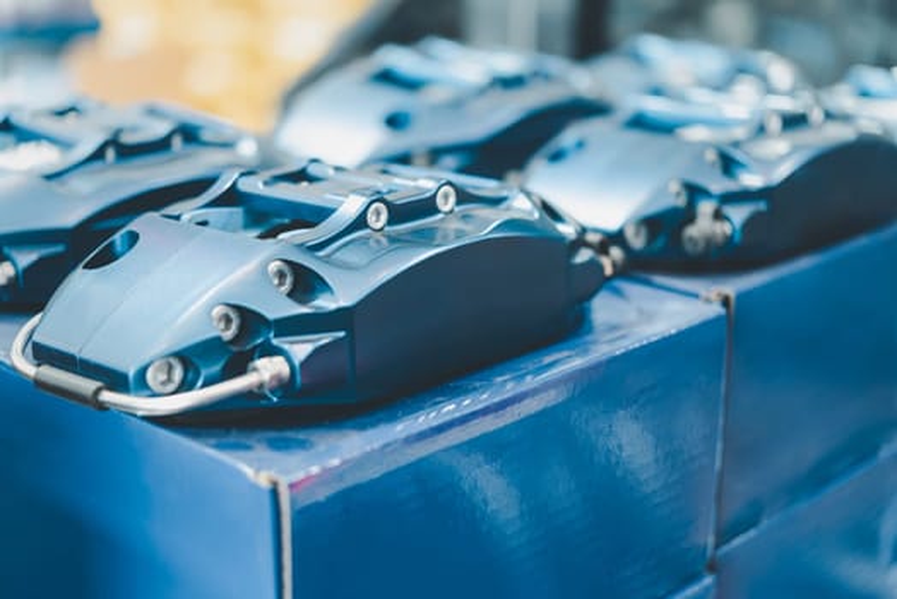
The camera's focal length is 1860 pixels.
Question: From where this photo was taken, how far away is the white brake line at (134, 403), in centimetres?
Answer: Estimated at 75.2 cm.

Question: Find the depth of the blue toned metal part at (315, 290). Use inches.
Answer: The blue toned metal part at (315, 290) sits about 31.1 in away.

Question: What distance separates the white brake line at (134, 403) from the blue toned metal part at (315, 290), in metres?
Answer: It's about 0.092 m.

